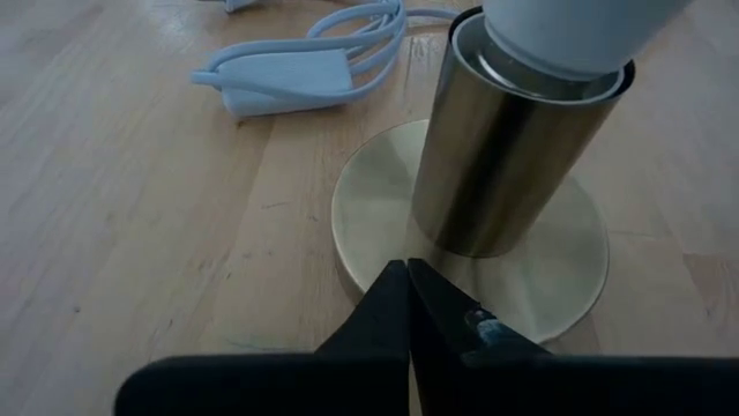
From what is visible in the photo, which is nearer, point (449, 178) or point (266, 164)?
point (449, 178)

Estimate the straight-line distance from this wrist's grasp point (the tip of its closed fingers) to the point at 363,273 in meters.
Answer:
0.020

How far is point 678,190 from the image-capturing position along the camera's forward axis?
6.49 inches

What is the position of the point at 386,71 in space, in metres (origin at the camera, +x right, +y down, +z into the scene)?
(0.007, -0.074, 0.197)

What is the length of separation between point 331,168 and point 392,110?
4.8 centimetres

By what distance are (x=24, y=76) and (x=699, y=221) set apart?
0.324 metres

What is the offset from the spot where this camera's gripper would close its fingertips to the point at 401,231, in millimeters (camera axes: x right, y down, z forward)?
(0, -12, 21)

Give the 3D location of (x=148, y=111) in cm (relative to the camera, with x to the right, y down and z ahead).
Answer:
(-10.8, -4.8, 17.8)

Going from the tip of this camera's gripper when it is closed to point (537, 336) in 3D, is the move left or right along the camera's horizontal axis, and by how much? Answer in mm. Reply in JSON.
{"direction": "right", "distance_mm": 40}

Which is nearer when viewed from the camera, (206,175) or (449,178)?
(449,178)

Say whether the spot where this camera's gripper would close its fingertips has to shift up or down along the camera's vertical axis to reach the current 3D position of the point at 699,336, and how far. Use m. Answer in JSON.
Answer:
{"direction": "down", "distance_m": 0.024}

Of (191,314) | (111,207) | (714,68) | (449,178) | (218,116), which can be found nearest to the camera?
(449,178)

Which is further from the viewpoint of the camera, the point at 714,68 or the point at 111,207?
the point at 714,68

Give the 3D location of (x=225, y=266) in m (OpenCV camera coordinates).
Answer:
(-0.052, 0.020, 0.133)

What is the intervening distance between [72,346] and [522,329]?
0.139 metres

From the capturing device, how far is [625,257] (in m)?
0.143

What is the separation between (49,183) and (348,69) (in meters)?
0.137

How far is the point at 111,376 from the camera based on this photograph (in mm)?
110

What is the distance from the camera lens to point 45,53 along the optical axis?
20.1 centimetres

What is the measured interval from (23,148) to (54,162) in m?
0.018

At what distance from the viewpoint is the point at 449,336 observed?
0.064 meters

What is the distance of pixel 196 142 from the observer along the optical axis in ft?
0.550

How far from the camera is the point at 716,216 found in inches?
6.18

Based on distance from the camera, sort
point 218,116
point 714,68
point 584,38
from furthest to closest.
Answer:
point 714,68 > point 218,116 > point 584,38

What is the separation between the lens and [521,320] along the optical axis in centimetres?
11.4

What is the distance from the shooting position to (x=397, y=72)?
20.5cm
